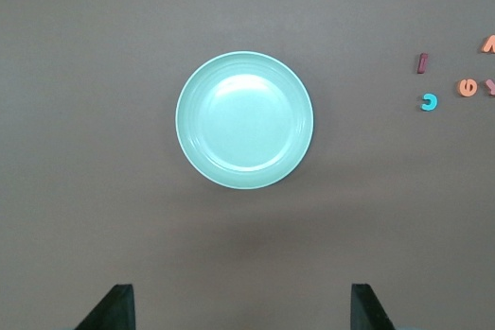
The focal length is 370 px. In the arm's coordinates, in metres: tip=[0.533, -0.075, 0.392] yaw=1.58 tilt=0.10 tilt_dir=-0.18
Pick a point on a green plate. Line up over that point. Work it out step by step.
Green plate: pixel (243, 111)
Where the gripper would land: (265, 146)
Error right in the image ≈ -0.031 m
Error up in the image ≈ 0.054 m
Image right, in the arm's axes = (cos(yaw), sin(yaw)) = (cos(1.58), sin(1.58)) = (-0.009, 1.000)
Image up, in the arm's axes = (-sin(yaw), cos(yaw)) = (-1.000, -0.009)
Move = error right * image right + error up * image up = -0.031 * (-0.009, 1.000) + 0.054 * (-1.000, -0.009) = (-0.054, -0.031) m
Target = tip + move = (0.533, -0.075) + (-0.054, -0.031) = (0.479, -0.106) m
Distance to move = sqrt((-0.054)^2 + (-0.031)^2) = 0.062 m
Lined up before moving (within 0.02 m)? 0.062 >= 0.02, so no
